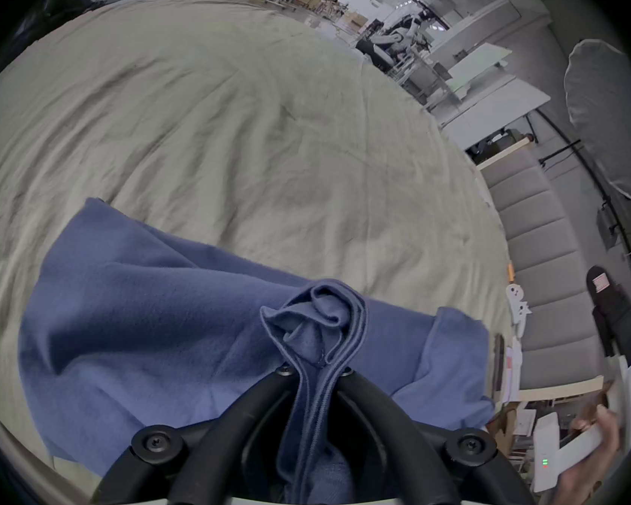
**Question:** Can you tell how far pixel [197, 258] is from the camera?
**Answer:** That's 0.115 m.

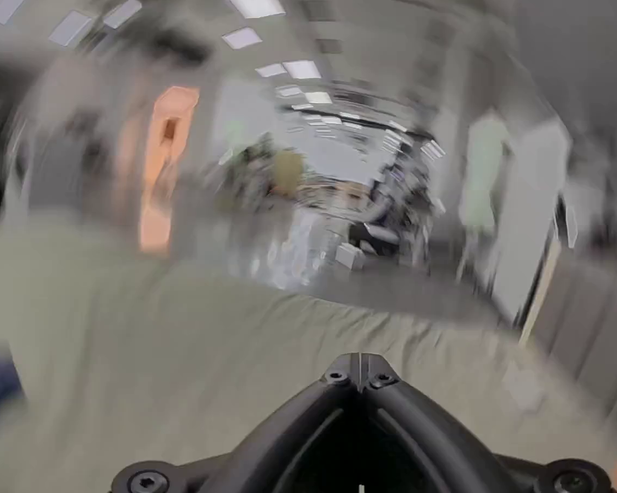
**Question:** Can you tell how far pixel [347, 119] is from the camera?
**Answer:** That's 5.198 m.

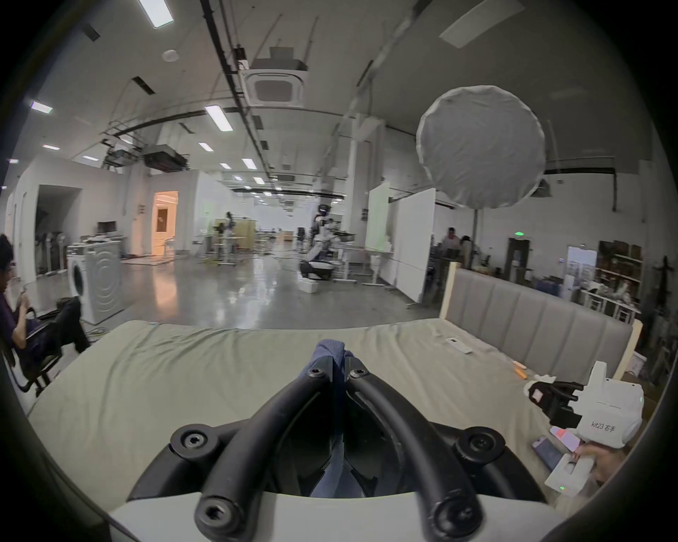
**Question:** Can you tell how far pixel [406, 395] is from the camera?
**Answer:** That's 0.558 m.

